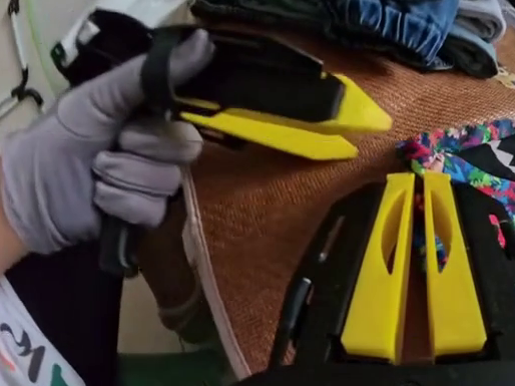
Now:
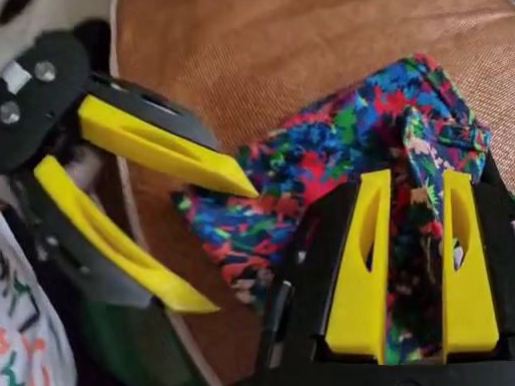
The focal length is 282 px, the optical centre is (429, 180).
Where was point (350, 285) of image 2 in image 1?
moved
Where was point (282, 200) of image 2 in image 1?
out of view
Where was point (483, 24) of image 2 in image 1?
out of view
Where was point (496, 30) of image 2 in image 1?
out of view
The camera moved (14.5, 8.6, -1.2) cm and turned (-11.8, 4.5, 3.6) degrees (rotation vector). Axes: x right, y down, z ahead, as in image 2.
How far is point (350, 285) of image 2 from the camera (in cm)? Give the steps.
Match in image 1: it moved, so can't triangulate
Estimated depth ≈ 7.3 cm
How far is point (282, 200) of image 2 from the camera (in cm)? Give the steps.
Match in image 1: out of view, so can't triangulate
Estimated depth ≈ 20.3 cm
